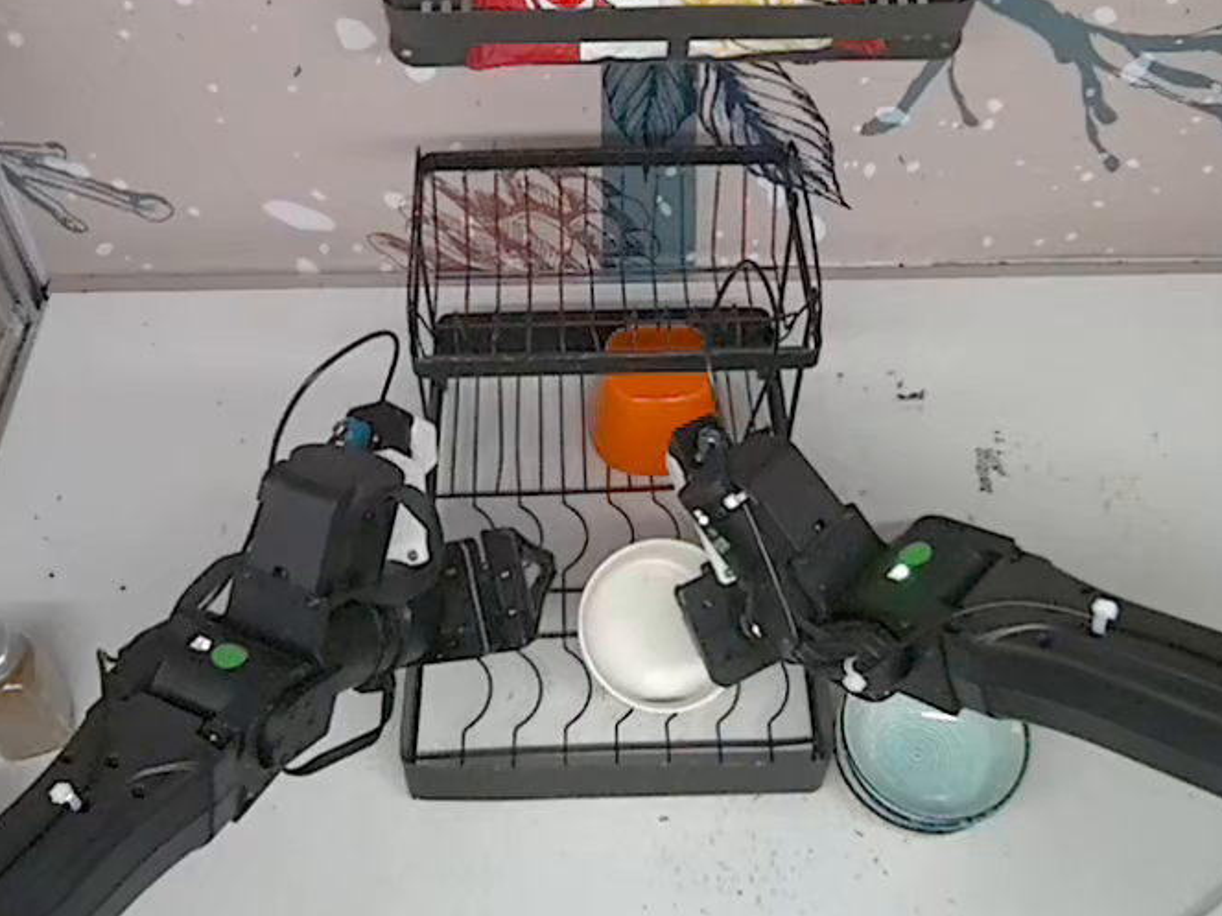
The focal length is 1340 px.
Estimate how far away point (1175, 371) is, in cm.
117.5
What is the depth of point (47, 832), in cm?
49.9
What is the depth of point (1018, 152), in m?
1.197
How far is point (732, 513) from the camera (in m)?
0.668
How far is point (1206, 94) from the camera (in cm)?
113.7
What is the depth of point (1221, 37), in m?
1.097
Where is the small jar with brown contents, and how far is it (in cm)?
(11, 692), 87.8 cm
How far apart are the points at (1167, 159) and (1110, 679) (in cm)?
79.0
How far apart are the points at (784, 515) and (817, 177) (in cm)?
61.9
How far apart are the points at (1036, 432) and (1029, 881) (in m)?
0.377
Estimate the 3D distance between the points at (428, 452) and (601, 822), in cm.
31.0
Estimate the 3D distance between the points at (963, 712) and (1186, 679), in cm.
11.3
